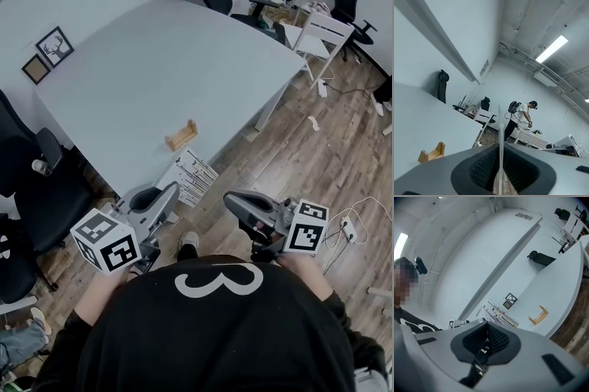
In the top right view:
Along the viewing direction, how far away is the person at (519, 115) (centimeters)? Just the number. 229.7
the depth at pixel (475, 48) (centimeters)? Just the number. 157.4
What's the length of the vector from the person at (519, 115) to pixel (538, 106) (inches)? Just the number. 56.7
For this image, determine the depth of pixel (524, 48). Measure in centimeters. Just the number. 250.6
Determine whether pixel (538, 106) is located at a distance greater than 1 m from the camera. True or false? True
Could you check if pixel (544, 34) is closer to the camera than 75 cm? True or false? False
